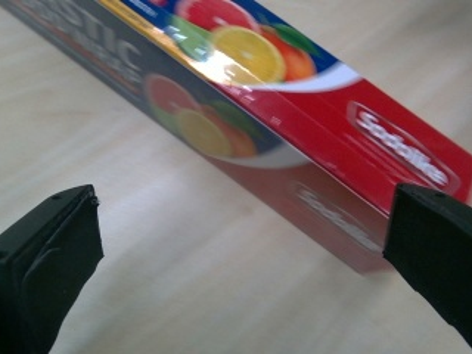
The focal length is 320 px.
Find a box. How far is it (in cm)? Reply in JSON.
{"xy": [311, 126], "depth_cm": 12.3}
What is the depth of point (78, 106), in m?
0.163
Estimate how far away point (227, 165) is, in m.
0.160
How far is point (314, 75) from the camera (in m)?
0.132
